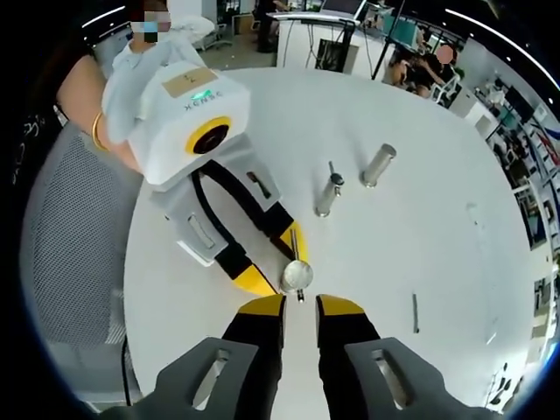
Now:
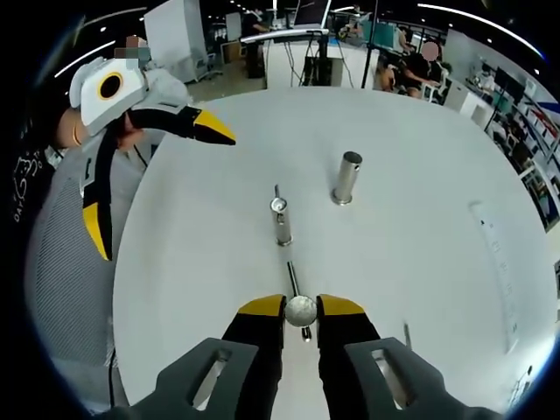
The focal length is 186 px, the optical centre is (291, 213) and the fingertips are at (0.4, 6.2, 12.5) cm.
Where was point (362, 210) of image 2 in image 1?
[384, 195]
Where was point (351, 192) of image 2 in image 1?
[377, 178]
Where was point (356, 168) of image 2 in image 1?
[390, 159]
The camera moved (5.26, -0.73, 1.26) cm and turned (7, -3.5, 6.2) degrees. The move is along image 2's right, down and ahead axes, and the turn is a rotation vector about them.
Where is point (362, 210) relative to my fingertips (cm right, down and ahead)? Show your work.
Match in image 1: (384, 195)
Lens distortion: too large to triangulate
Estimated depth ≈ 20.9 cm
Right of the camera ≈ 8.4 cm
Down from the camera ≈ -0.4 cm
Offset = (right, down, depth) − fingertips = (8.4, -0.4, 20.9) − (0.4, 6.2, 12.5) = (8.0, -6.6, 8.4) cm
Between the fingers? no
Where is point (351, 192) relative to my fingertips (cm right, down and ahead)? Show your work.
Match in image 1: (377, 178)
Lens distortion: too large to triangulate
Estimated depth ≈ 20.2 cm
Right of the camera ≈ 6.8 cm
Down from the camera ≈ -2.3 cm
Offset = (right, down, depth) − fingertips = (6.8, -2.3, 20.2) − (0.4, 6.2, 12.5) = (6.4, -8.5, 7.7) cm
Between the fingers? no
